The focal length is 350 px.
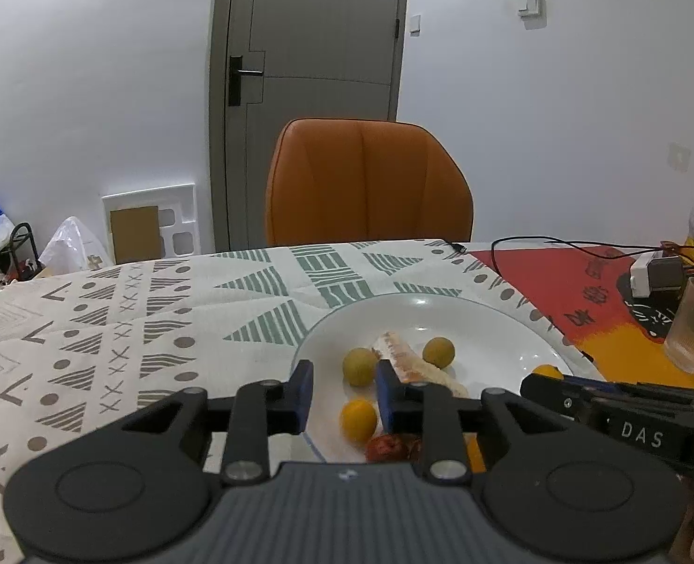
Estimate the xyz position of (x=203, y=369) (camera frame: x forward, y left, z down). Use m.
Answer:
(0.246, 0.110, 0.066)

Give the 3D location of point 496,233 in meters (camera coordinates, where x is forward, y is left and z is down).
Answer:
(1.079, -0.497, -0.162)

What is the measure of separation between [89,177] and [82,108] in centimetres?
32.4

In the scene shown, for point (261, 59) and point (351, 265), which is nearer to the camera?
point (351, 265)

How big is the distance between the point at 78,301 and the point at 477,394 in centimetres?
41.0

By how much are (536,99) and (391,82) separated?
872 millimetres

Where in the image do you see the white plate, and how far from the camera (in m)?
[490,319], 0.280 m

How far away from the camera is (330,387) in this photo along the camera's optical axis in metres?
0.226

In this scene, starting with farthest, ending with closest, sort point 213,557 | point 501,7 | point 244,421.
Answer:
point 501,7
point 244,421
point 213,557

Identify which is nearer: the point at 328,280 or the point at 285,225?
the point at 328,280

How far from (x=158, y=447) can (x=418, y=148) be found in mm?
775

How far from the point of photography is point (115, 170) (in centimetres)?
124.6

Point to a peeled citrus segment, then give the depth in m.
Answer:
(403, 356), 0.250 m

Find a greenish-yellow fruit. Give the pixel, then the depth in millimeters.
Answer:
[360, 366], 237 millimeters

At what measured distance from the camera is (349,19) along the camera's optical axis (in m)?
1.263

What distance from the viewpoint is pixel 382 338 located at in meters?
0.271

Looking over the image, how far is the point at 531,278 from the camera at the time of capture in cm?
44.4

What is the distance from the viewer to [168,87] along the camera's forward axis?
1170mm

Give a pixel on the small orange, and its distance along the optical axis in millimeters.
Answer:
(358, 420), 185 millimeters

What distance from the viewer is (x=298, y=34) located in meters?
1.240

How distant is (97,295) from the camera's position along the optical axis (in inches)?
12.52
